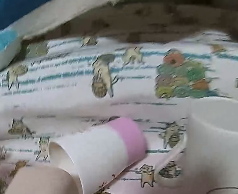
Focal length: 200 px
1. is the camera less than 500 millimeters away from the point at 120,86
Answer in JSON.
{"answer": true}
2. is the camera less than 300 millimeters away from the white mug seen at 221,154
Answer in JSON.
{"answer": true}
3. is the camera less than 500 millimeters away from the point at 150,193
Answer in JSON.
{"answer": true}
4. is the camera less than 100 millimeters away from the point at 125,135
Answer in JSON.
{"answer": false}
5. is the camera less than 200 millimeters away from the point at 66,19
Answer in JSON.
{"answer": false}
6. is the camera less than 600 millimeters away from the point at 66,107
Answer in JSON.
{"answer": true}
